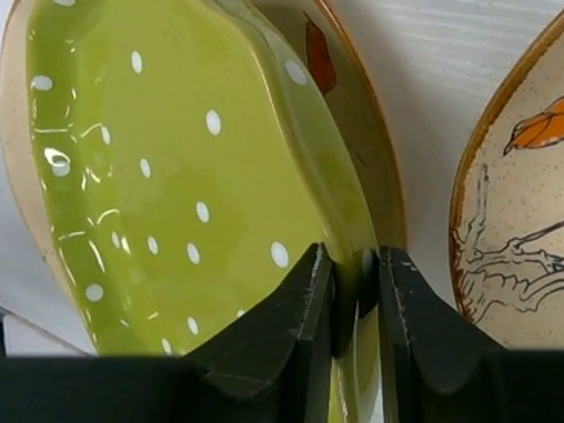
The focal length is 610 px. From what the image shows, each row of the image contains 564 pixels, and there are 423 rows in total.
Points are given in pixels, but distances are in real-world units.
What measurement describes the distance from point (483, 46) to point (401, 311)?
119 millimetres

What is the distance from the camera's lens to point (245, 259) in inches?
7.37

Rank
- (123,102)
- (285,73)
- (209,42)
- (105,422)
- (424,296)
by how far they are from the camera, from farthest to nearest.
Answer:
(123,102) > (209,42) > (285,73) > (424,296) > (105,422)

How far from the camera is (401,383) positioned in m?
0.066

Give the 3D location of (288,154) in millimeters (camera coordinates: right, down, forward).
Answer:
(2, -13, 142)

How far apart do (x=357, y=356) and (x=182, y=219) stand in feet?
0.302

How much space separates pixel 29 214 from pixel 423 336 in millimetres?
255

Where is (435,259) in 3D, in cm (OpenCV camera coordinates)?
(5.6, 1.7, 21.7)

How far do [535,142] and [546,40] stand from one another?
0.105 feet

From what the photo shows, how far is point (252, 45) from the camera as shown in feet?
0.468

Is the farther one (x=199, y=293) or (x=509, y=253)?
(x=199, y=293)

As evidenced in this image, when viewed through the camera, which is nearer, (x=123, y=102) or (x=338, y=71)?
(x=338, y=71)

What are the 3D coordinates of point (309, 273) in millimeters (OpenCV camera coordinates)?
(6, 12, 122)

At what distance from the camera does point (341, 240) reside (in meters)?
0.135

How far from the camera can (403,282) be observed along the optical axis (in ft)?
0.372

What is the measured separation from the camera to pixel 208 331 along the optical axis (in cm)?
22.5

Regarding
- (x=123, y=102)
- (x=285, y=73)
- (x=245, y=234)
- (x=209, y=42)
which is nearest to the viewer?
(x=285, y=73)

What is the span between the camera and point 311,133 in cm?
14.1

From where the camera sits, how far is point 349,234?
0.137m

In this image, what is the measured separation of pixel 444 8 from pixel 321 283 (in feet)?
0.377

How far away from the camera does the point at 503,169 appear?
0.175m

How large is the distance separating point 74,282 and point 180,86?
4.96 inches

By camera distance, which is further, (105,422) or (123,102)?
(123,102)
